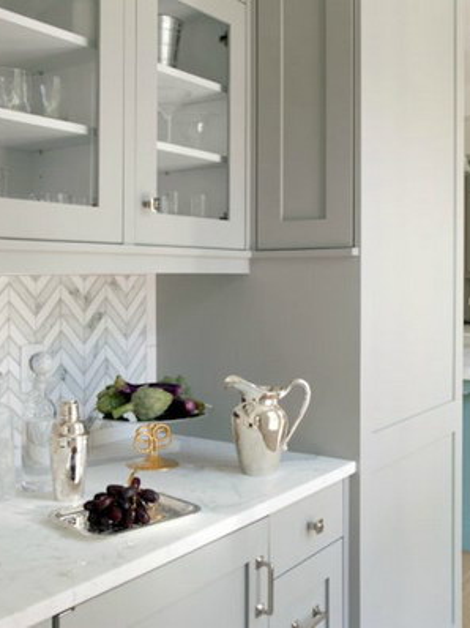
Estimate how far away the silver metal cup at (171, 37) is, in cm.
185.4
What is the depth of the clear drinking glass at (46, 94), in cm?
157.2
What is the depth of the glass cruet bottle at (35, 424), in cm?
184.5
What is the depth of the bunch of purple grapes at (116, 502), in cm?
143.5
